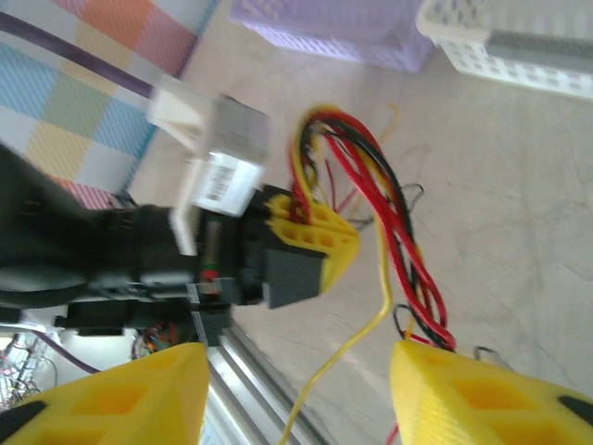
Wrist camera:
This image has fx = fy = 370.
[request] Determine whether the lilac basket at pixel column 394, row 44 must move left or right to become horizontally centred in the image.
[reply] left
[request] what's the camera-frame offset from the white basket at pixel column 478, row 16 to the lilac basket at pixel column 394, row 44 (left/right, up/down, forward/back)? Report lengths in centimetres.
[reply] left: 7.8 cm, down: 2.8 cm, back: 0.5 cm
